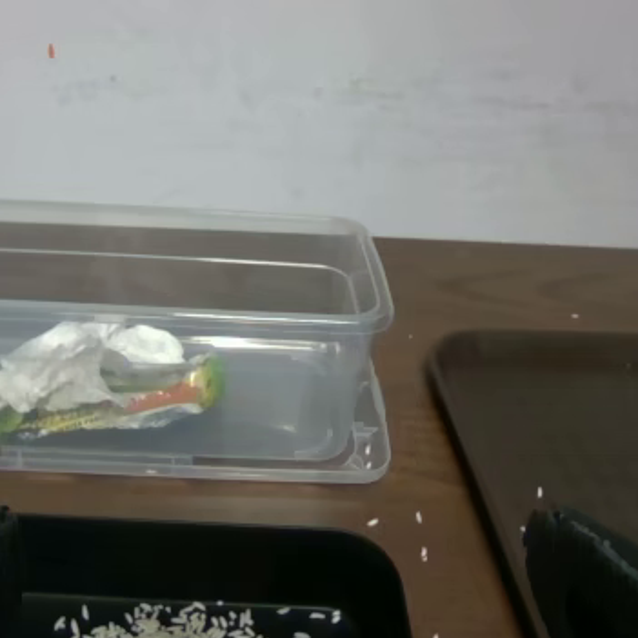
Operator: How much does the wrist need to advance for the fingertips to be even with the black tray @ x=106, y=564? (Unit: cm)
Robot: ~11.1 centimeters.
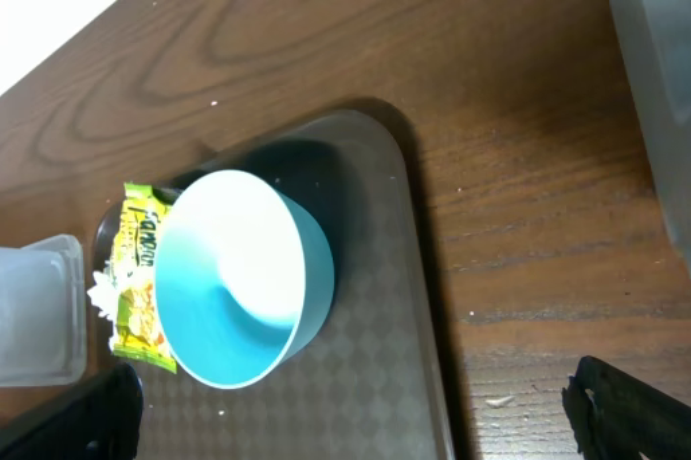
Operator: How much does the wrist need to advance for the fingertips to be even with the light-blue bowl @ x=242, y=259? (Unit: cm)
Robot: ~18.9 centimeters.
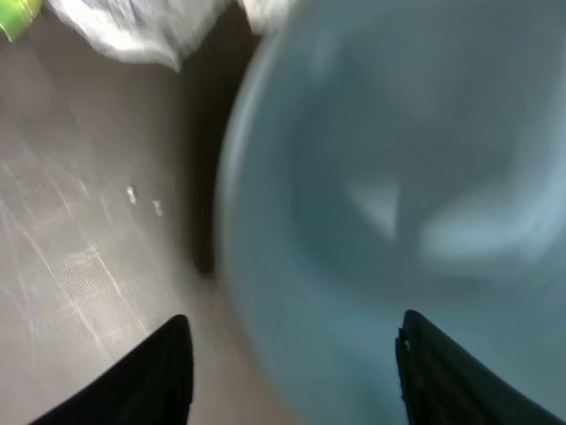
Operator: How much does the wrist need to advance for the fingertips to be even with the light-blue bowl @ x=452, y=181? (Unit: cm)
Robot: ~4.3 centimeters.
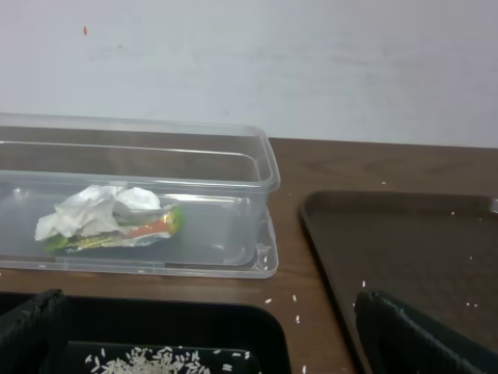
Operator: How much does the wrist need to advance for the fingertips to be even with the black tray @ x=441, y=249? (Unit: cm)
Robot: ~22.8 centimeters.
